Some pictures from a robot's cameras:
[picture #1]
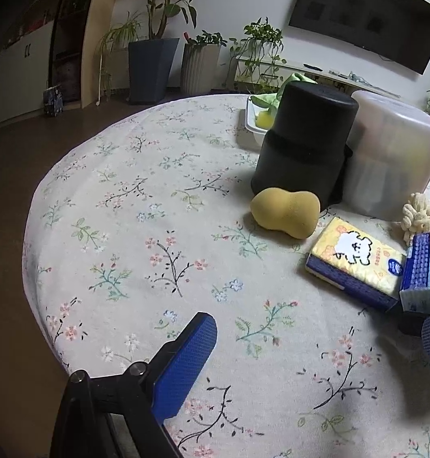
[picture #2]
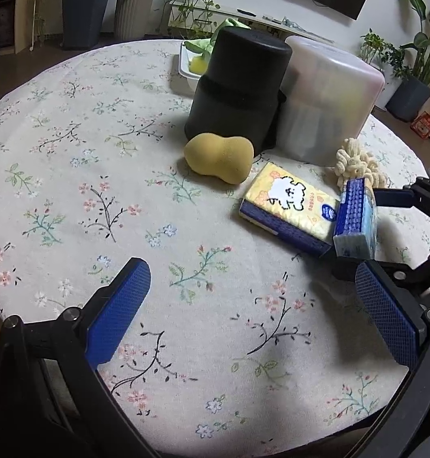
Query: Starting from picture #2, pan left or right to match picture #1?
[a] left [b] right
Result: a
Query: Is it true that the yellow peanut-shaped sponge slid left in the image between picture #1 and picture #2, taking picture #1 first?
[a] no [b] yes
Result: b
